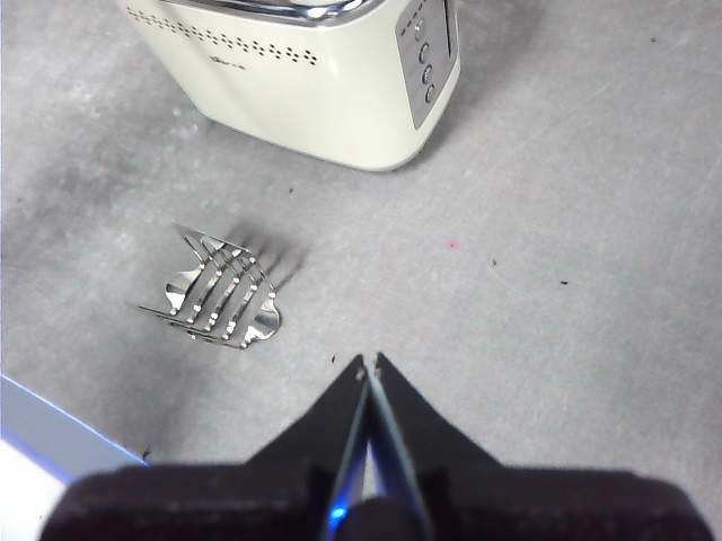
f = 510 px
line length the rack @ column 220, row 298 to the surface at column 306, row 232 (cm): 9.3
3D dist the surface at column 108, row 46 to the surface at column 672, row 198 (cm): 60.9
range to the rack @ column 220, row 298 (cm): 44.0
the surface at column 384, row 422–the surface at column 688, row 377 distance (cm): 32.6
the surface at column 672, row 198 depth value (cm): 39.1
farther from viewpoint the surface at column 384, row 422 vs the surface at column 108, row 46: surface at column 108, row 46
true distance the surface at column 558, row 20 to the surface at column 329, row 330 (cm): 35.8
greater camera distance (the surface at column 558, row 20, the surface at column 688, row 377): surface at column 558, row 20
